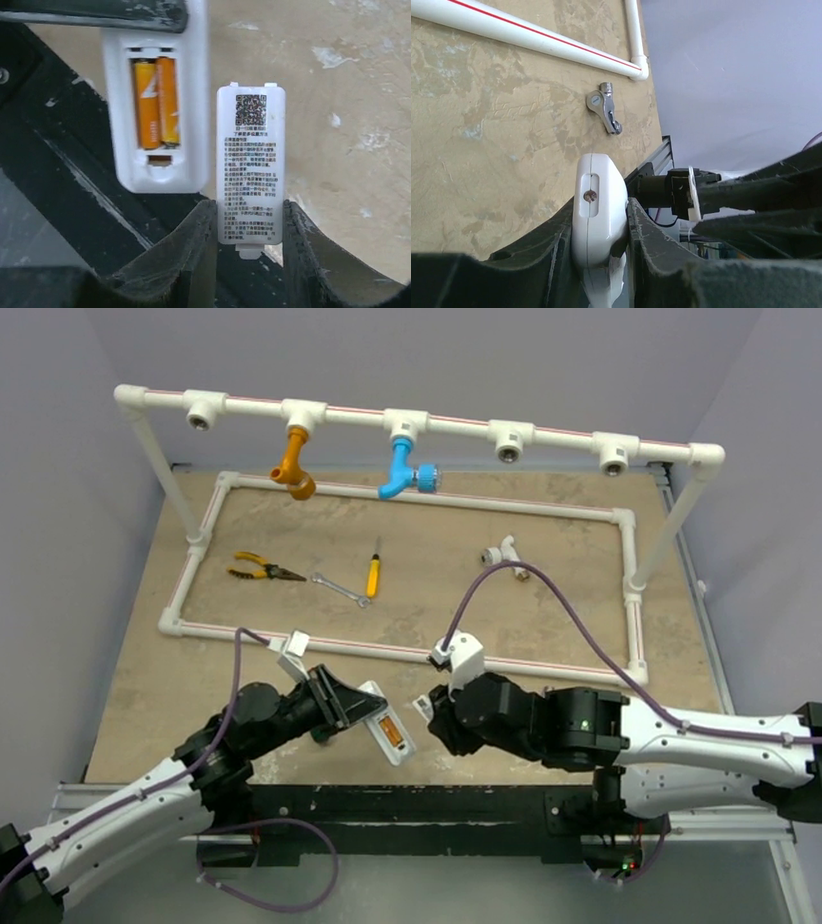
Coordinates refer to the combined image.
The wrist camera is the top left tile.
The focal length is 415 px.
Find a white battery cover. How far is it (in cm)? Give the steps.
Position in the image: (250, 162)
Edges: (250, 87), (250, 258)
Apparent size = 258 - 87 = 171 px
Physical size ≈ 6.5 cm
Depth = focal length * physical size / apparent size = 415 * 6.5 / 171 = 15.8 cm
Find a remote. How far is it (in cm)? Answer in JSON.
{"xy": [155, 57], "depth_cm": 18.5}
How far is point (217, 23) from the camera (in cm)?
32.4
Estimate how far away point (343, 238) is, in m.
0.301
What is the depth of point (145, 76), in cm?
18.9
